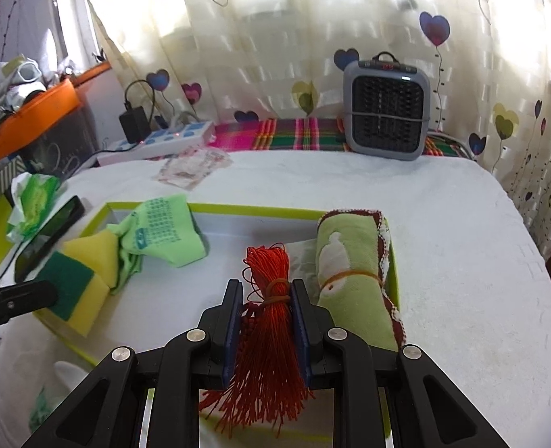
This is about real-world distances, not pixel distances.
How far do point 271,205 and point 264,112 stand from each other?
0.888ft

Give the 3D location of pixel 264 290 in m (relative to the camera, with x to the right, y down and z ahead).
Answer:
(-0.005, 0.032, 0.114)

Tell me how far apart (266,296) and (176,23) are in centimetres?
49.3

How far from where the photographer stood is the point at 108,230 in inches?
7.06

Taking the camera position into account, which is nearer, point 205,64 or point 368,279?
point 368,279

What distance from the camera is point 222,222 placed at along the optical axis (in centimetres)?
20.8

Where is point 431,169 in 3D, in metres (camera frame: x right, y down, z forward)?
(0.206, -0.071, 0.274)

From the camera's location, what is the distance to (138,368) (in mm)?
61

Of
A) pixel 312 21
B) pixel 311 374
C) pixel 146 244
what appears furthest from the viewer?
pixel 312 21

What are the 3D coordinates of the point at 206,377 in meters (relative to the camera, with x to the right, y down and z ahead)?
(-0.021, 0.048, 0.064)

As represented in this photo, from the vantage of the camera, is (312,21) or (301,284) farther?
(312,21)

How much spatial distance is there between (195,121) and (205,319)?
45.9 centimetres

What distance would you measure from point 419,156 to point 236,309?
0.32 metres

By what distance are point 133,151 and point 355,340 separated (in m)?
0.46

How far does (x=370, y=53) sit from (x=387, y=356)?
0.42 metres

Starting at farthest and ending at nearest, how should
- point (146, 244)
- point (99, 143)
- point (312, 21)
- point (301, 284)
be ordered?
point (99, 143) > point (312, 21) > point (146, 244) > point (301, 284)

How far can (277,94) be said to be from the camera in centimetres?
41.1

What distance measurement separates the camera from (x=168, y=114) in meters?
0.44

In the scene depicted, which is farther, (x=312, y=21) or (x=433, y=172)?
(x=312, y=21)

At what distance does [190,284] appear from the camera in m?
0.18

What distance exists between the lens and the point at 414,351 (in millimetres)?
65

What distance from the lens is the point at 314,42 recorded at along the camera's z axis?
0.32m

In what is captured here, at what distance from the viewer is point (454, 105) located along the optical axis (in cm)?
33.8
